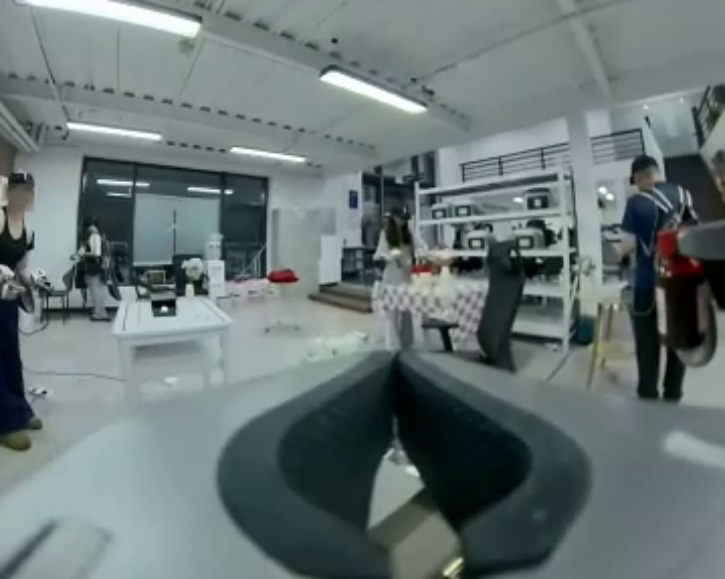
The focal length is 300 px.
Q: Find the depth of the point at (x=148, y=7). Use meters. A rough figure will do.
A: I'd estimate 1.05 meters.
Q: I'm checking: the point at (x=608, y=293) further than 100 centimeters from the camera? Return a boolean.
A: True
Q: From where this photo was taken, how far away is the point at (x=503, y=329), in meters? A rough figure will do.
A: Close to 1.47 meters.
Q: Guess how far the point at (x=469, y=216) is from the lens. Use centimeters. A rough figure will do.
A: Close to 344 centimeters.
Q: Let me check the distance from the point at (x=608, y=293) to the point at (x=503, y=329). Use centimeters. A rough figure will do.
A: 111 centimeters
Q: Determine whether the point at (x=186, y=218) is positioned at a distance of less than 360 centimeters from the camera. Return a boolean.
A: False
